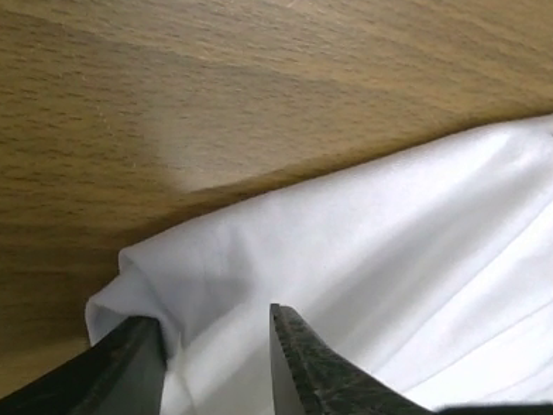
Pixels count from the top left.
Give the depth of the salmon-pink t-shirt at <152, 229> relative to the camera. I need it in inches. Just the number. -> salmon-pink t-shirt not visible
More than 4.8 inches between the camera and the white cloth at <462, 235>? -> yes
